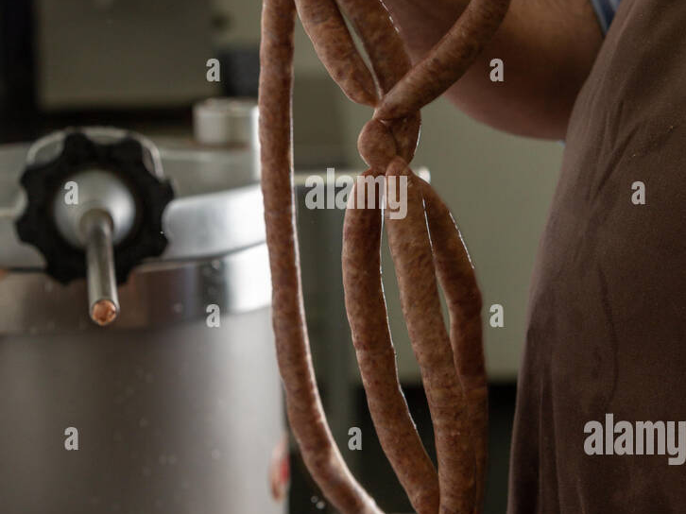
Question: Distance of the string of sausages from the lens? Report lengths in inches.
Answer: 40.2 in.

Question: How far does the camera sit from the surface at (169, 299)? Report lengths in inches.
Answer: 55.0 in.

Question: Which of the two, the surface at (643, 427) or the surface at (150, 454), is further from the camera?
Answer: The surface at (150, 454).

